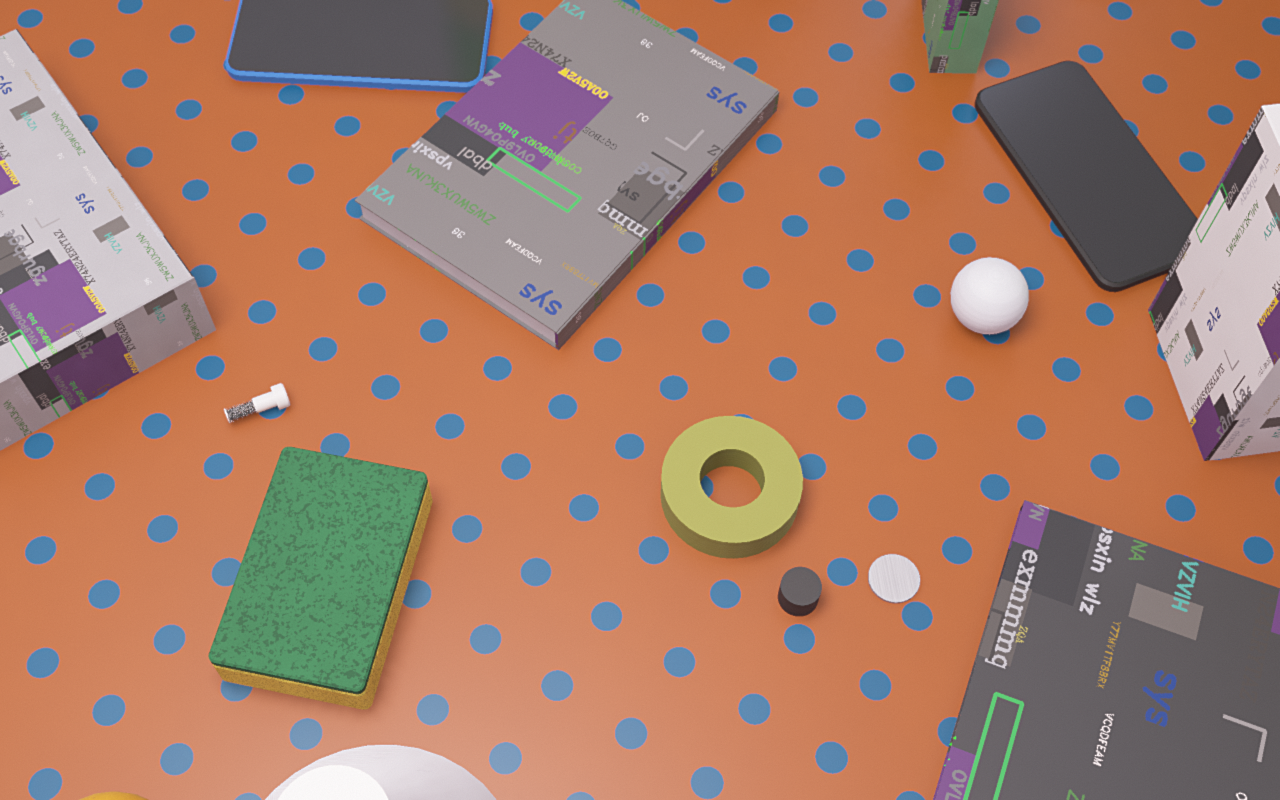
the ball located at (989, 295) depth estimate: 78.8 centimeters
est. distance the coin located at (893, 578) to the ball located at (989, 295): 15.6 centimeters
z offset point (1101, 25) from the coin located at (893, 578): 18.1 centimeters
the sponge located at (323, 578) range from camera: 71.4 centimeters
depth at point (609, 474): 77.5 centimeters
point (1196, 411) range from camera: 78.4 centimeters
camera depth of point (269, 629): 70.1 centimeters
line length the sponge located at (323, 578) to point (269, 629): 3.3 centimeters
